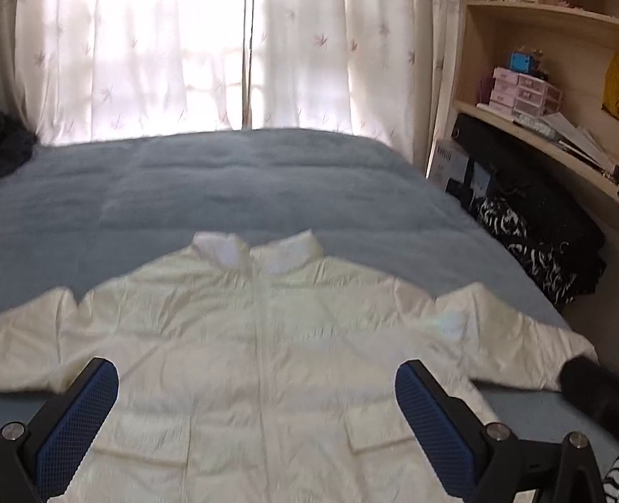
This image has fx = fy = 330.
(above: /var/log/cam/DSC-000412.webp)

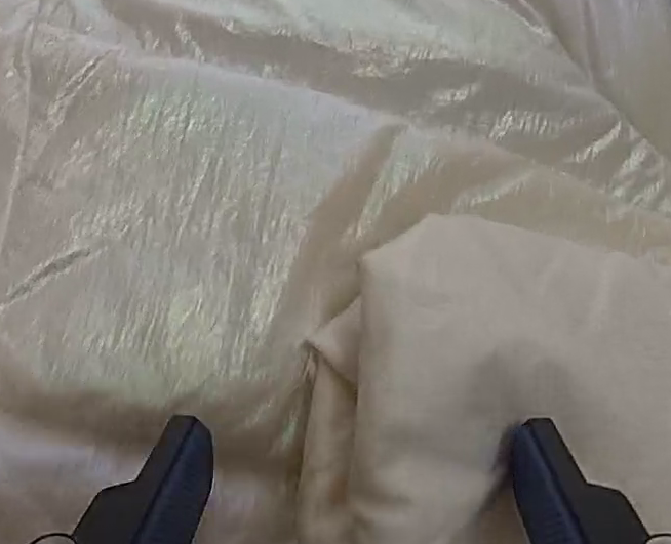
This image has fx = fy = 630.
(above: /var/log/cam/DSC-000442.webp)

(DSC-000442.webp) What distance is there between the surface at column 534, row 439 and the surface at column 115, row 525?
76 mm or so.
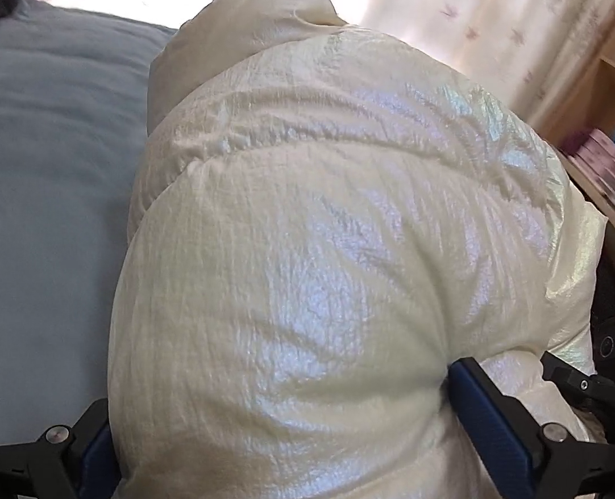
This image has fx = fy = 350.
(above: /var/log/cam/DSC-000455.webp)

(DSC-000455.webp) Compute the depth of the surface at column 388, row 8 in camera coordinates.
Somewhere near 1154 mm.
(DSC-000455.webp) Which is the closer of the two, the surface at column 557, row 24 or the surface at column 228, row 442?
The surface at column 228, row 442 is the nearer one.
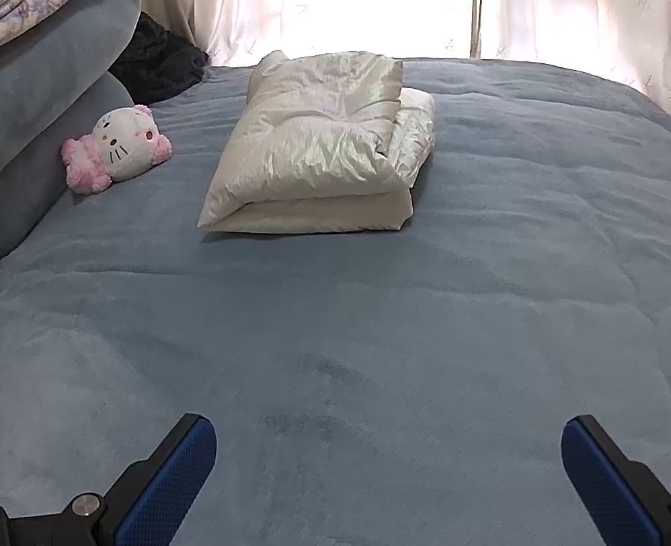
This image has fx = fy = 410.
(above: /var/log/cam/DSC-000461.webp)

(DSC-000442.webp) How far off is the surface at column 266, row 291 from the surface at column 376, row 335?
About 33 mm apart.
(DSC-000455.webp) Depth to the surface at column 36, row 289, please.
Looks like 185 mm.
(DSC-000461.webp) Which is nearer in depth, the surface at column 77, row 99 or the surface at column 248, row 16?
That would be the surface at column 77, row 99.
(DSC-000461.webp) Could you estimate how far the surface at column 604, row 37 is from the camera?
Depth: 1394 mm.
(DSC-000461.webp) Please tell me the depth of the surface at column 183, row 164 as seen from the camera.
Roughly 775 mm.
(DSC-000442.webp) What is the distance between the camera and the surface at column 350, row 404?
Estimated at 150 mm.
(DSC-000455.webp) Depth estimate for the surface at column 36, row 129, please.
Estimated at 270 mm.
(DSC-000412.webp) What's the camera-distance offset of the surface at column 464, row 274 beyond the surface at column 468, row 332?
Something like 237 mm.
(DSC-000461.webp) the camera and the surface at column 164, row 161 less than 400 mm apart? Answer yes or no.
No.
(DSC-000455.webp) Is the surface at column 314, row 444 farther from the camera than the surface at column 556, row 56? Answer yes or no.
No.
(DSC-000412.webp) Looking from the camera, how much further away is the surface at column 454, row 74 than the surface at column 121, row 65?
The gap is 379 mm.
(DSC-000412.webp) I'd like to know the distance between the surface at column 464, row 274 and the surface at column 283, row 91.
Approximately 1256 mm.
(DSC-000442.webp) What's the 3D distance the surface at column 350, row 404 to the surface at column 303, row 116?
Approximately 87 mm.
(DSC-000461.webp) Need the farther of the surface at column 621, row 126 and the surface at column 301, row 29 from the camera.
The surface at column 301, row 29 sits farther back.
